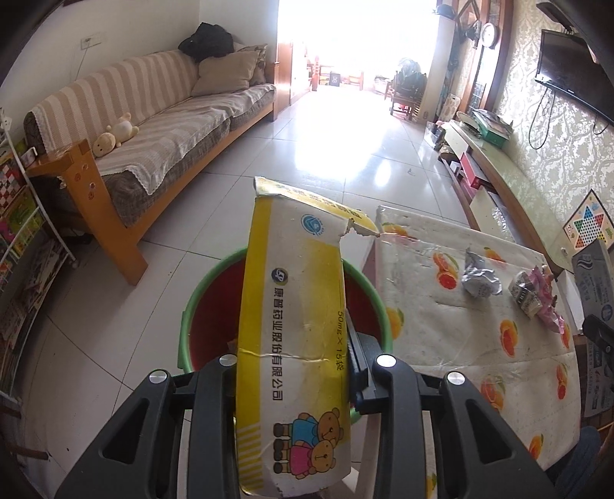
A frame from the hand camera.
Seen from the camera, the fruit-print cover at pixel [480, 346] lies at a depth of 26 cm.
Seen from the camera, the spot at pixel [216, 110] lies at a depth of 98 cm.
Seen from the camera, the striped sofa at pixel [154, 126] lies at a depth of 88 cm.
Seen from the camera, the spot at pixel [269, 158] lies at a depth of 138 cm.
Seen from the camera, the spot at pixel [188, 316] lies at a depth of 24 cm.
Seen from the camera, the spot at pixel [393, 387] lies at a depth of 6 cm.
